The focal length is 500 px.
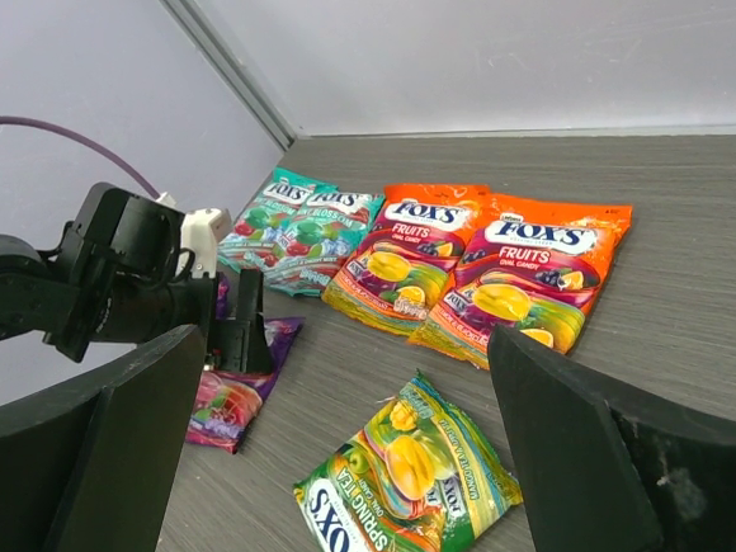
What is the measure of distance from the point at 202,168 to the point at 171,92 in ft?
0.393

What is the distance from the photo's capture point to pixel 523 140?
55.5 cm

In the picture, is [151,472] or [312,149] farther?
[312,149]

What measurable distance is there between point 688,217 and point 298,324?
1.243ft

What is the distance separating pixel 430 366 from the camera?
0.442 metres

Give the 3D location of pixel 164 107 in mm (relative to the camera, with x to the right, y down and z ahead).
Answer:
(-302, -250, 726)

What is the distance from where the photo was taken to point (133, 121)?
0.700 meters

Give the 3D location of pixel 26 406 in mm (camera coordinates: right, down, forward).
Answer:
(-60, 23, 84)

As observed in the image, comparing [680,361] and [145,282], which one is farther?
[145,282]

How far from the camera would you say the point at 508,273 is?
42.6cm

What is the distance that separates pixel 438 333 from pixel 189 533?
0.995 feet

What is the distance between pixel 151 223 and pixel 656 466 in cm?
36.8

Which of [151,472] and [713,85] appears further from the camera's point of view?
[713,85]

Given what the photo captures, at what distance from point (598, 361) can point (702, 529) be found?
33.6 centimetres

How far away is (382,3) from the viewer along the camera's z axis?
21.23 inches

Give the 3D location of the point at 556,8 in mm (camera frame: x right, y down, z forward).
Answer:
(168, -239, 447)

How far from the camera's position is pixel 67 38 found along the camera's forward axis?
624mm

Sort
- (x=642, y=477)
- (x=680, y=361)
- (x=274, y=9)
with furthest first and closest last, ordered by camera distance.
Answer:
(x=274, y=9) > (x=680, y=361) > (x=642, y=477)

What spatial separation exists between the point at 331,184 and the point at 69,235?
387mm

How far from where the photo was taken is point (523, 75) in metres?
0.524

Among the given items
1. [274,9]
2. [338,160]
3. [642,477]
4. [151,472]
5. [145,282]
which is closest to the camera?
[642,477]

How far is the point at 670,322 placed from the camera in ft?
1.193

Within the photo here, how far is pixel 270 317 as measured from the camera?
59.2 centimetres
